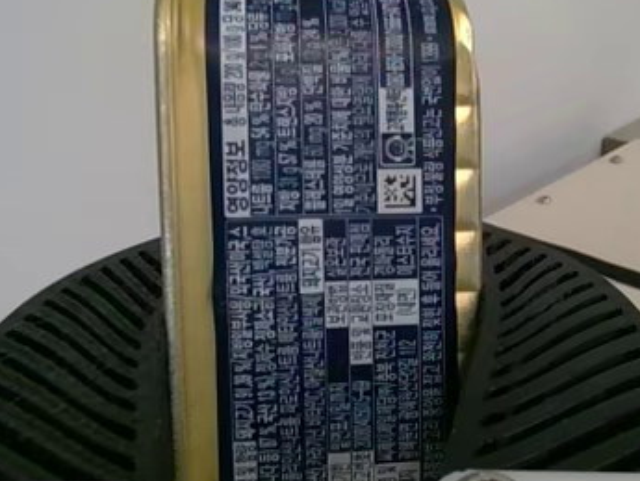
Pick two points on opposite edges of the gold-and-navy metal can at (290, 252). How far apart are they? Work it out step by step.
True span ≈ 4.5 cm
Endpoints: (163, 258), (480, 245)
Apparent span = √((480 − 163)² + (258 − 245)²) = 317 px
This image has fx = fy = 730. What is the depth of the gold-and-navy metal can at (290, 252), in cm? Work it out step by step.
Depth = focal length × true span / apparent span = 730 × 4.5 / 317 = 10.4 cm
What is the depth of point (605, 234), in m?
0.634
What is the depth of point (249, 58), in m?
0.100
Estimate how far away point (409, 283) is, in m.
0.105
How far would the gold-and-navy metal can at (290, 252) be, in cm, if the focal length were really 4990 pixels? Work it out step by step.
Depth = focal length × true span / apparent span = 4990 × 4.5 / 317 = 70.8 cm
